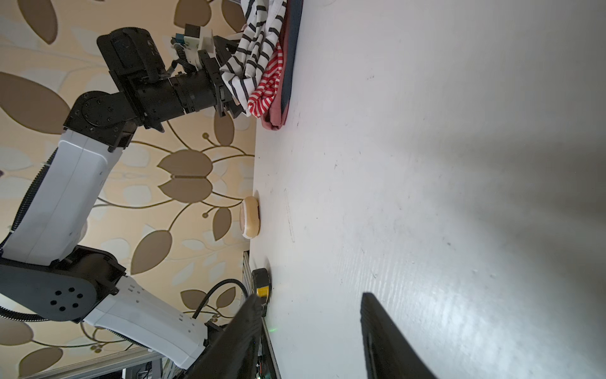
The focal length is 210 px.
Query: What distance is pixel (442, 320) from the camera at?
Result: Roughly 4.8 inches.
Query: Guess how far pixel (479, 364) is from the lens.
Result: Roughly 4.2 inches.
Query: What's the spatial distance between pixel (372, 57) and pixel (356, 151)?
Result: About 2.7 inches.
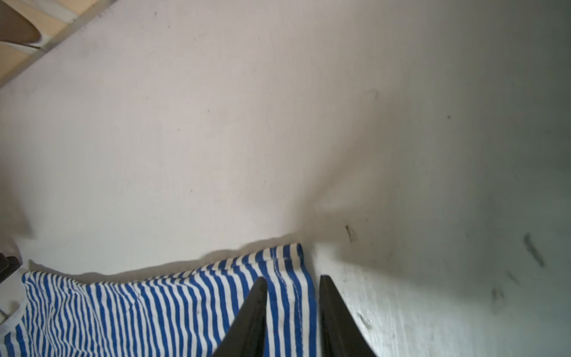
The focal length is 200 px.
Query: What distance is pixel (235, 112) from the camera at?
Result: Roughly 5.0 inches.
Query: Guess how far pixel (187, 153) is from the lens.
Result: Roughly 5.6 inches.
Query: What's the spatial distance between pixel (235, 112) and pixel (287, 225)?
Result: About 2.9 inches.
